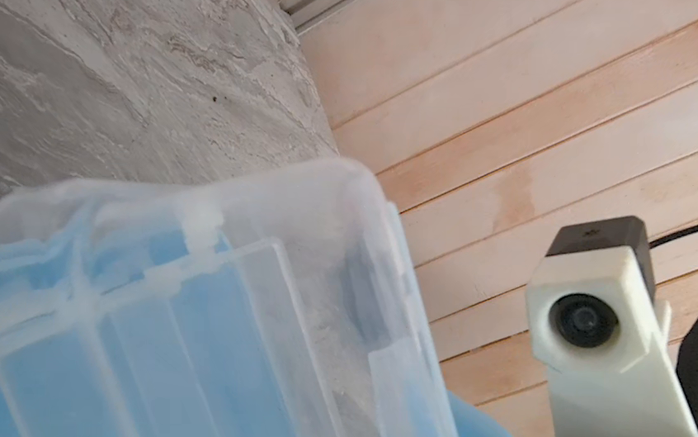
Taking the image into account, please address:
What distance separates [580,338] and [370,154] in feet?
1.89

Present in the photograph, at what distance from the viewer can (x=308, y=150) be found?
0.59 m

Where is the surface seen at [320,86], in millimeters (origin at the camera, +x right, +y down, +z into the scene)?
(-33, -152, 750)

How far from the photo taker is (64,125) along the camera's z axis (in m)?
0.31

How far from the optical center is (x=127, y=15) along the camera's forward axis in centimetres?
40.0

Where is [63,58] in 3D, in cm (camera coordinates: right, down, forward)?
(-15.2, -7.7, 33.2)

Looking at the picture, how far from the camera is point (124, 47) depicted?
38.5cm

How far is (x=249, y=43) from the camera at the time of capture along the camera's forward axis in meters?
0.55

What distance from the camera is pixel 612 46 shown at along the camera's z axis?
2.058ft

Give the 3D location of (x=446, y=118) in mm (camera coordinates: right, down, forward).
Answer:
(123, -110, 695)

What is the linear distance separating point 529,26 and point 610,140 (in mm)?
156

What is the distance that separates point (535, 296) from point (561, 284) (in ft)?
0.04

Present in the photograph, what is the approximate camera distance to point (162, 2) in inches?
17.57

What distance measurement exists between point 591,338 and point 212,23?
42.9cm

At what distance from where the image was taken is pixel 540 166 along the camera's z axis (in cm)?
65.8

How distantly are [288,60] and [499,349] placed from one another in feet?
1.32

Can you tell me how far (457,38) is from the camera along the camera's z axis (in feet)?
2.25

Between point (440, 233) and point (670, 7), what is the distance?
343 millimetres
